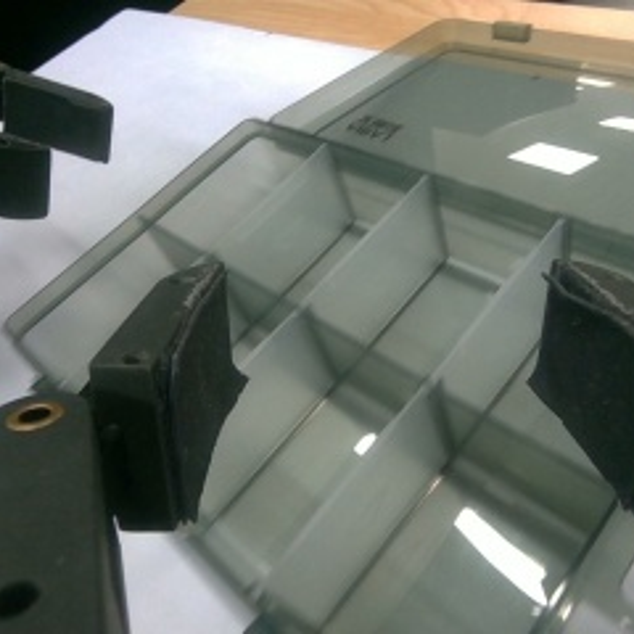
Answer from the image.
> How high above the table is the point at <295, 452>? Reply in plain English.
It's 0.0 centimeters up.
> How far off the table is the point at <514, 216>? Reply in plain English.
It's 3.4 centimeters up.
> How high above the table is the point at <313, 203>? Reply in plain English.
Its height is 2.6 centimeters.
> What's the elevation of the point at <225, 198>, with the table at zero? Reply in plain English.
It's 2.2 centimeters up.
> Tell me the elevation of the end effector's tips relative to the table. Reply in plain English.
The drop is 7.4 centimeters.
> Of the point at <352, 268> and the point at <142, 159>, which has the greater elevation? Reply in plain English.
It's the point at <352, 268>.
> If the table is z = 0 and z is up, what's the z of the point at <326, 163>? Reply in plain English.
It's 3.6 centimeters up.
